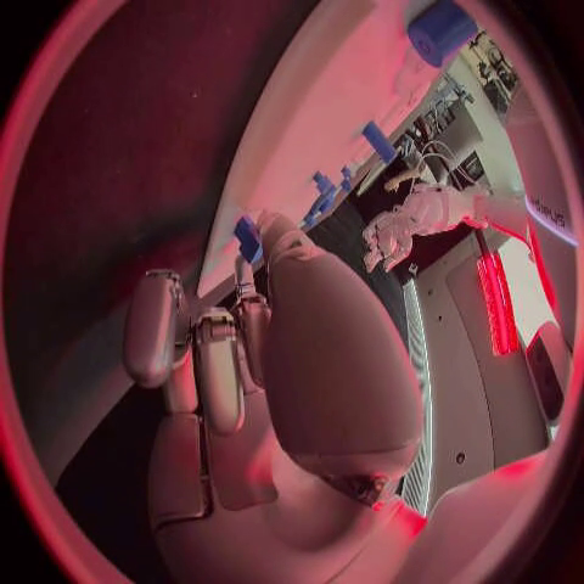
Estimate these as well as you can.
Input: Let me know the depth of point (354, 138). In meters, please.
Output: 0.124 meters
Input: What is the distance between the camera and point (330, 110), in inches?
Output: 2.6 inches
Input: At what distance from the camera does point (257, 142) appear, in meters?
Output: 0.068 meters
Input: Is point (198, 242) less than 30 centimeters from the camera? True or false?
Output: True
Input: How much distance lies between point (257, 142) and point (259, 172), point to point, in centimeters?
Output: 1.2 centimeters
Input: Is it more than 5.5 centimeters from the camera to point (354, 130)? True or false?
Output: True
